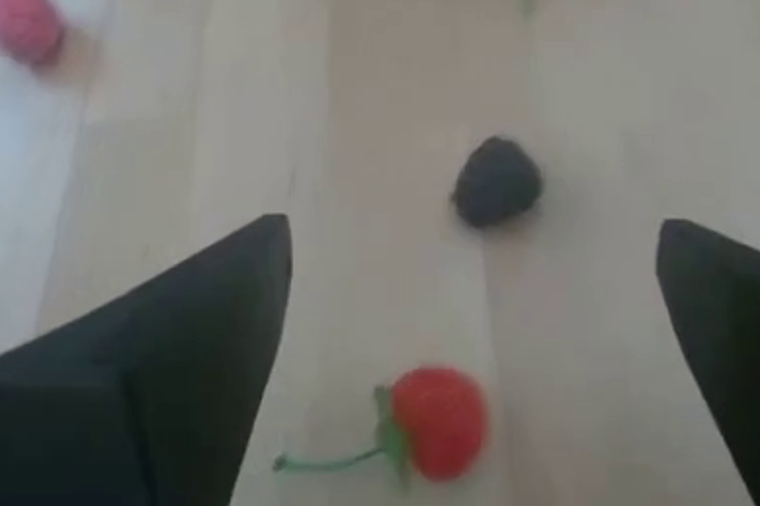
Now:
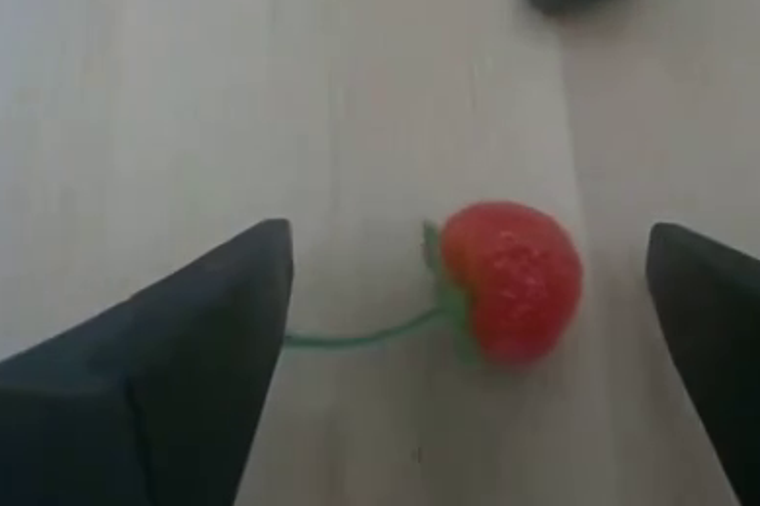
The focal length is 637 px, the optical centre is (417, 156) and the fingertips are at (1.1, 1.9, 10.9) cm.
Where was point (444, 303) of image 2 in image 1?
[386, 443]
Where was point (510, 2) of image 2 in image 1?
[446, 219]
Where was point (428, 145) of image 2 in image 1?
[385, 322]
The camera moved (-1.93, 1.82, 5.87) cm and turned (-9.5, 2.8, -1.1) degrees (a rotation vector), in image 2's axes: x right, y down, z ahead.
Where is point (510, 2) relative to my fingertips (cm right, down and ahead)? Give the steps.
Match in image 1: (446, 219)
Lens distortion: small
With the camera's turn undone = (446, 219) rotated by (9.5, -2.8, 1.1) degrees = (415, 113)
Parallax in y = 113 - 2 = 111 px
Pixels from centre = 113 - 156 = -43 px
Depth = (focal length · move down - pixels from centre · move ahead) / parallax = (637 · 1.82 - (-43) · 5.87) / 111 = (1159.34 - (-252.41)) / 111 = 1411.75 / 111 = 12.7 cm
Right of the camera = (x - centre x) · depth / focal length = (510 - 417) · 12.7 / 637 = 1.9 cm
Down from the camera = (y - centre y) · depth / focal length = (2 - 156) · 12.7 / 637 = -3.1 cm
From the fingertips = (right, down, depth) - fingertips = (1.9, -3.1, 12.7) - (1.1, 1.9, 10.9) = (0.8, -5.0, 1.8) cm
Between the fingers? no
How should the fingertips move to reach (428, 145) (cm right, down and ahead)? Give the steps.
Match in image 1: (385, 322)
Lens distortion: small
With the camera's turn undone = (385, 322) rotated by (9.5, -2.8, 1.1) degrees = (353, 212)
Parallax in x = 353 - 428 = -75 px
Pixels from centre = 353 - 417 = -64 px
Depth = (focal length · move right - pixels from centre · move ahead) / parallax = (637 · (-1.93) - (-64) · 5.87) / (-75) = (-1229.41 - (-375.68)) / (-75) = -853.73 / (-75) = 11.4 cm
Right of the camera = (x - centre x) · depth / focal length = (428 - 417) · 11.4 / 637 = 0.2 cm
Down from the camera = (y - centre y) · depth / focal length = (145 - 156) · 11.4 / 637 = -0.2 cm
From the fingertips = (right, down, depth) - fingertips = (0.2, -0.2, 11.4) - (1.1, 1.9, 10.9) = (-0.9, -2.1, 0.5) cm
Between the fingers? maybe
